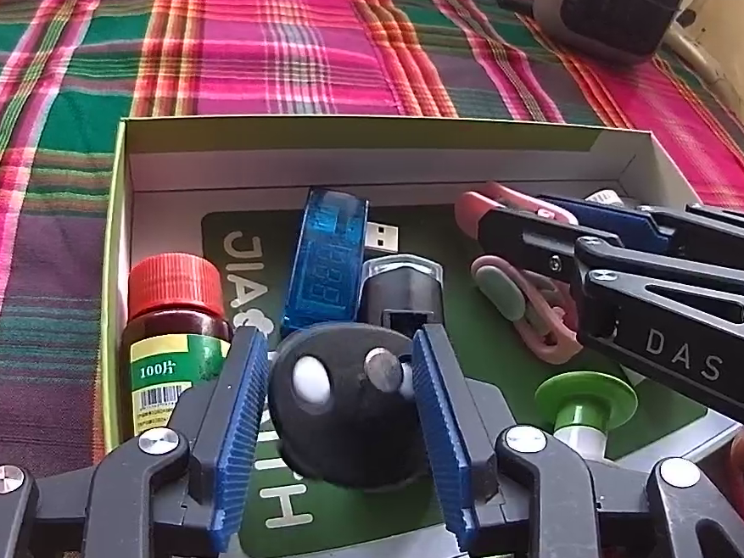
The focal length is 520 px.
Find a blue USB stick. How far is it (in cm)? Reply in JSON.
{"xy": [325, 274], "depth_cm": 15.9}
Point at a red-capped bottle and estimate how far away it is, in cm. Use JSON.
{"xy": [174, 343], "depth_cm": 11.9}
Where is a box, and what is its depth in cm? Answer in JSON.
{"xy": [216, 186], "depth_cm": 18.9}
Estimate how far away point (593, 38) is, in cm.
34.9
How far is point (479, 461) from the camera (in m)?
0.073
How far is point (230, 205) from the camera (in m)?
0.189
